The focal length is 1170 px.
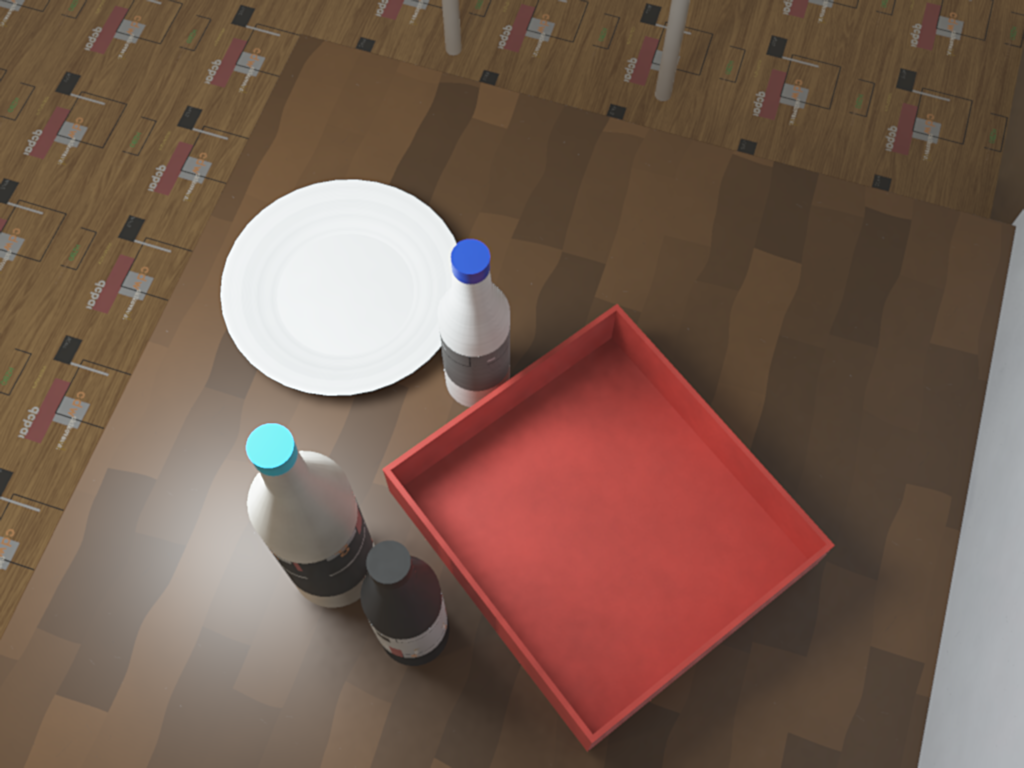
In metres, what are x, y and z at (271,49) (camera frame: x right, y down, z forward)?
(-0.427, -0.594, 2.085)

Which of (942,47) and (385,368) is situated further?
(942,47)

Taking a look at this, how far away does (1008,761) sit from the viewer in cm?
77.7

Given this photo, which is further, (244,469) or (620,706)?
(244,469)

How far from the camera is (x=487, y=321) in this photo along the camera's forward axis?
3.103 feet

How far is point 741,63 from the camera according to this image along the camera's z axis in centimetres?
207.4

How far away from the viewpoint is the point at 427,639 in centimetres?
91.7

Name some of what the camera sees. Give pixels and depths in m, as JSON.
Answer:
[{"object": "bottle", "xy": [308, 518], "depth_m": 0.823}]

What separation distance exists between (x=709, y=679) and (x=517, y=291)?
1.320 feet

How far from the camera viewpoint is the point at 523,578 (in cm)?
102.1

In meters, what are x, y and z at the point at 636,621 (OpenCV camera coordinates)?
(0.107, 0.204, 1.007)

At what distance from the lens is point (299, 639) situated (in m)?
1.003

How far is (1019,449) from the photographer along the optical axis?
0.947m

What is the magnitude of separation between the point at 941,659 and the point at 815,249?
0.405 m

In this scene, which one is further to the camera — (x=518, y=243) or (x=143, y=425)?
(x=518, y=243)

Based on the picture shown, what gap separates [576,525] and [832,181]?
0.448 m

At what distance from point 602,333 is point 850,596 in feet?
1.047

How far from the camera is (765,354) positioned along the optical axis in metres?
1.109
